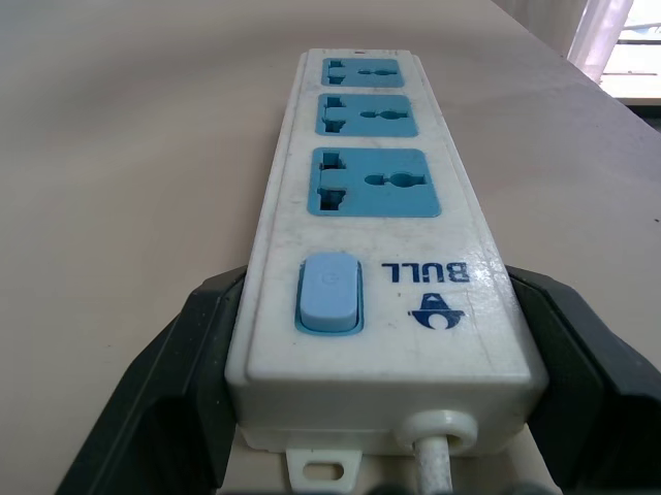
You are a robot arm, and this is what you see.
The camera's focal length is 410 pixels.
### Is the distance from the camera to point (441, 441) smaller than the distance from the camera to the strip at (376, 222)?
yes

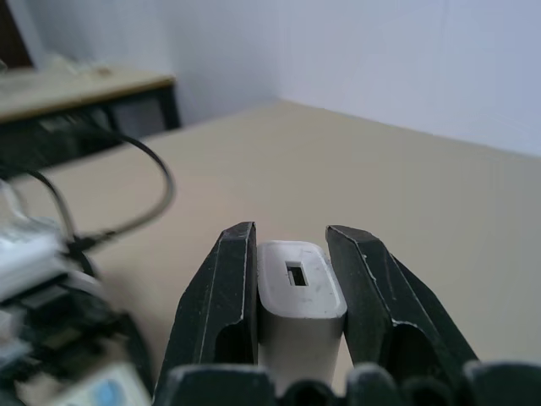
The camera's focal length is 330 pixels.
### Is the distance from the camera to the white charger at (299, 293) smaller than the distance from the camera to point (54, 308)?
yes

